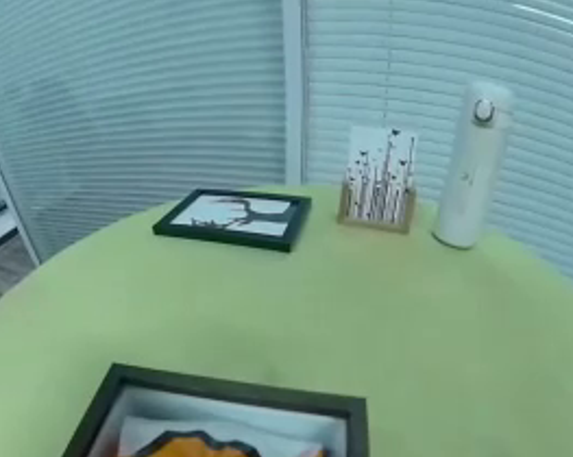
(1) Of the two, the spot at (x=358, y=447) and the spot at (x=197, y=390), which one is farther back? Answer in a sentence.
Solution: Of the spot at (x=358, y=447) and the spot at (x=197, y=390), the one sitting further away is the spot at (x=197, y=390).
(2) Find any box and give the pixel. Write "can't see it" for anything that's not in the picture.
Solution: (x=216, y=386)
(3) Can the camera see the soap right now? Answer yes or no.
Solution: no
